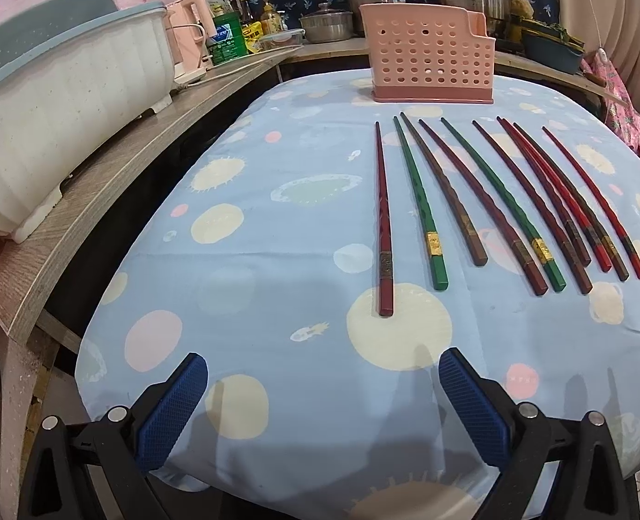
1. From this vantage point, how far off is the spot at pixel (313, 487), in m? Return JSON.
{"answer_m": 0.093}
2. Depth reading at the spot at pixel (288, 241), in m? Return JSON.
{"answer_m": 0.192}
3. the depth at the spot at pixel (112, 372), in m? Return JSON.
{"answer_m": 0.142}
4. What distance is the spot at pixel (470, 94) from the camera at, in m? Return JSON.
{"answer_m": 0.315}
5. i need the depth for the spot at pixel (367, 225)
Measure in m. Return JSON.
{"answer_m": 0.189}
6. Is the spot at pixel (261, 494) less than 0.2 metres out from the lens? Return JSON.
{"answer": true}
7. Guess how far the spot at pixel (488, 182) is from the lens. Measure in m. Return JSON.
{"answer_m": 0.198}
